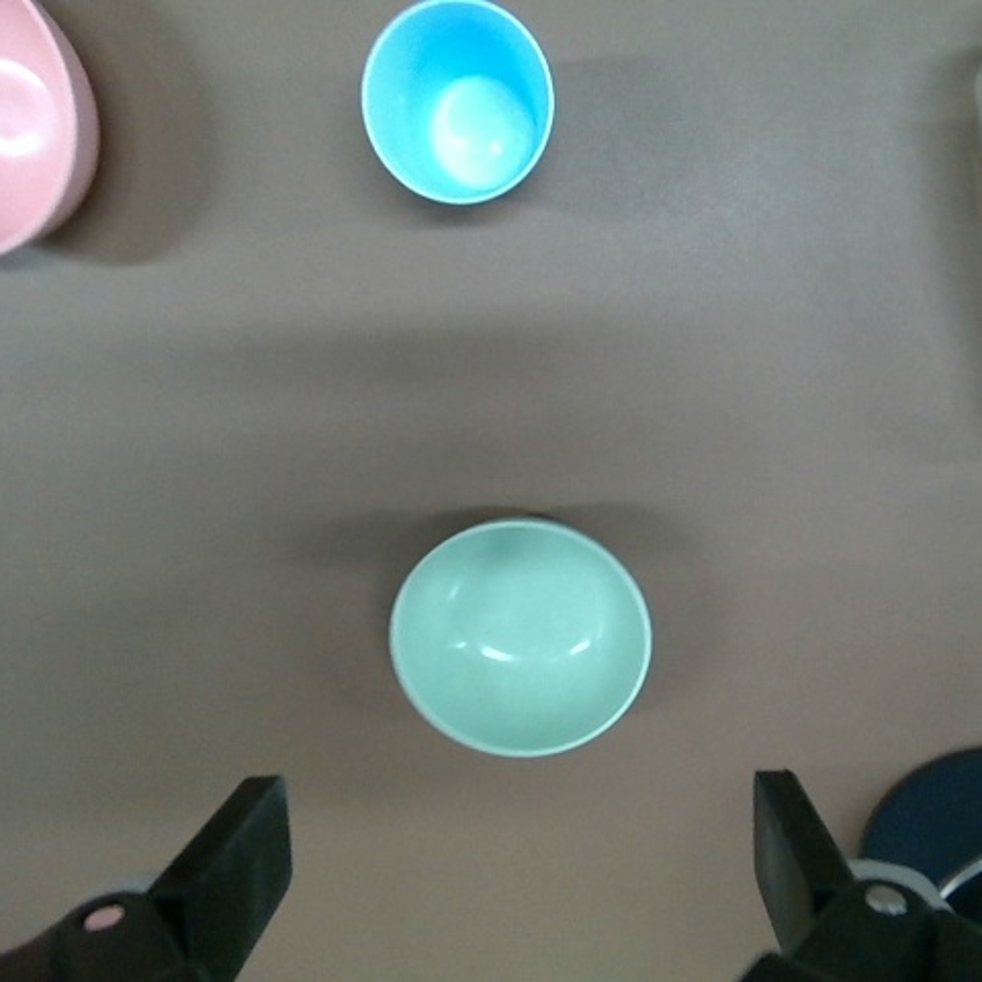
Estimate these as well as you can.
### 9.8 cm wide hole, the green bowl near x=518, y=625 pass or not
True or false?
false

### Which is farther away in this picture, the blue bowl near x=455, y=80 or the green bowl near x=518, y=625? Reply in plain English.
When the blue bowl near x=455, y=80 and the green bowl near x=518, y=625 are compared by camera distance, the farther is the green bowl.

